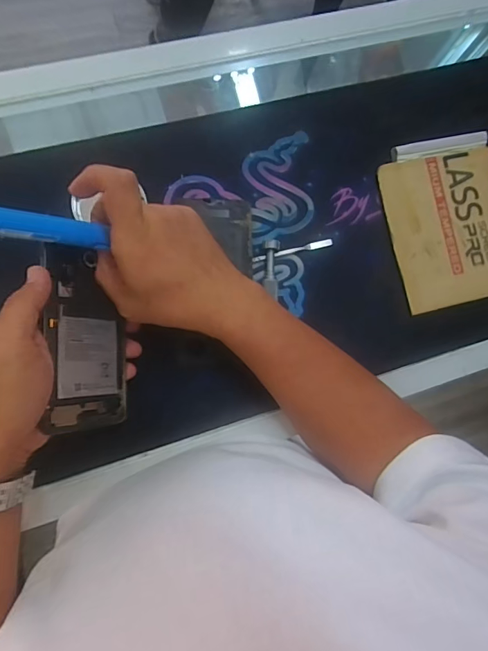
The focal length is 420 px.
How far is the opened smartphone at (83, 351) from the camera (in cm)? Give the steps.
Edge pixels: (84, 248), (83, 431)
True size parallel to the image plane ≈ 14.5 cm
Size in the image = √((84 − 83)² + (431 − 248)²) = 183 px
Distance = focal length × true size / size in the image = 420 × 14.5 / 183 = 33.3 cm
